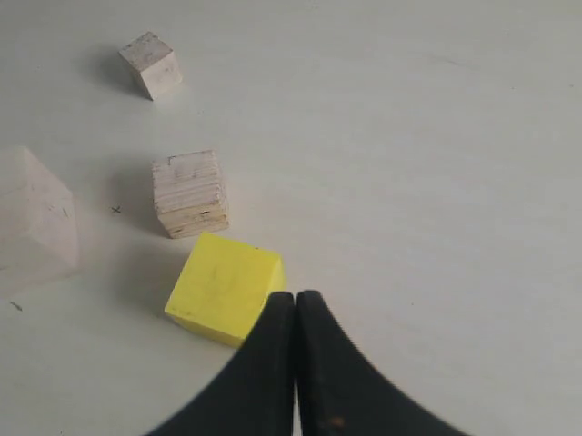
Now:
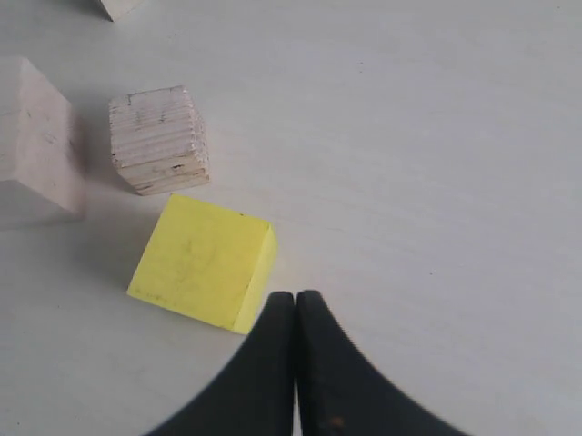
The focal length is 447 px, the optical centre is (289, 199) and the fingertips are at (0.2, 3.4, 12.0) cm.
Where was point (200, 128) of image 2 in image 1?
[222, 184]
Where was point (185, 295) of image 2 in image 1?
[212, 311]
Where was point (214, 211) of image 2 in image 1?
[234, 245]
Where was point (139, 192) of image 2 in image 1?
[171, 235]
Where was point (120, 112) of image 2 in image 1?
[161, 170]
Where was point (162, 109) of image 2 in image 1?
[195, 168]
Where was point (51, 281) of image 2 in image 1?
[95, 310]
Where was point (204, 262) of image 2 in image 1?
[226, 286]
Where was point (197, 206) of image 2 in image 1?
[222, 241]
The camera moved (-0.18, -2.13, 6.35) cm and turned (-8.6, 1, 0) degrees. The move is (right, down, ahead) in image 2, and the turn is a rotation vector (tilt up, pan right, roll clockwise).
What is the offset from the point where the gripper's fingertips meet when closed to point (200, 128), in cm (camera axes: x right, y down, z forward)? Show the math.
In image 1: (222, 184)
Lens distortion: small
Corrected for the turn = (222, 184) rotated by (8.6, -1, 0) degrees = (213, 116)
Shift in x = 213 - 200 = 13 px
Pixels from centre = 213 - 289 = -76 px
Depth = (focal length × move right - pixels from centre × move ahead) / shift = (447 × (-0.18) - (-76) × 6.35) / 13 = (-80.46 - (-482.6)) / 13 = 402.14 / 13 = 30.9 cm
Right of the camera = (x - centre x) × depth / focal length = (200 - 289) × 30.9 / 447 = -6.2 cm
Down from the camera = (y - centre y) × depth / focal length = (128 - 199) × 30.9 / 447 = -4.9 cm
From the fingertips = (right, down, depth) - fingertips = (-6.2, -4.9, 30.9) - (0.2, 3.4, 12.0) = (-6.4, -8.3, 18.9) cm
Would the fingertips close on that exact spot? no
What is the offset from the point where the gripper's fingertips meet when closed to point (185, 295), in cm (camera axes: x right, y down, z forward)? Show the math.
In image 1: (212, 311)
Lens distortion: small
Corrected for the turn = (212, 311) rotated by (8.6, -1, 0) degrees = (206, 242)
Shift in y = 242 - 295 = -53 px
Pixels from centre = 242 - 199 = 43 px
Depth = (focal length × move down - pixels from centre × move ahead) / shift = (447 × (-2.13) - 43 × 6.35) / (-53) = (-952.11 - 273.05) / (-53) = -1225.16 / (-53) = 23.1 cm
Right of the camera = (x - centre x) × depth / focal length = (185 - 289) × 23.1 / 447 = -5.4 cm
Down from the camera = (y - centre y) × depth / focal length = (295 - 199) × 23.1 / 447 = 5.0 cm
From the fingertips = (right, down, depth) - fingertips = (-5.4, 5.0, 23.1) - (0.2, 3.4, 12.0) = (-5.6, 1.6, 11.1) cm
Would the fingertips close on that exact spot? no
